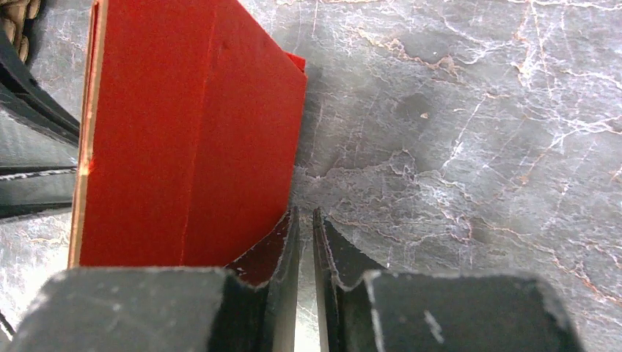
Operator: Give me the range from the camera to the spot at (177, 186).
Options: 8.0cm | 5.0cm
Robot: 8.0cm
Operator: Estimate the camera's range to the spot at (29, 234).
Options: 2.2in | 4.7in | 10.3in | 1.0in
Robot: 10.3in
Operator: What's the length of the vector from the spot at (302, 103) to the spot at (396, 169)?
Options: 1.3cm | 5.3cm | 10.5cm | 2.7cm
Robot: 5.3cm
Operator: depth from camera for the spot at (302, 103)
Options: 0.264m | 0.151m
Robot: 0.151m
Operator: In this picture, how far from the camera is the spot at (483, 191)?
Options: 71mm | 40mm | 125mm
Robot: 125mm
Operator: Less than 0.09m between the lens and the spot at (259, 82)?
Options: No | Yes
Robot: No
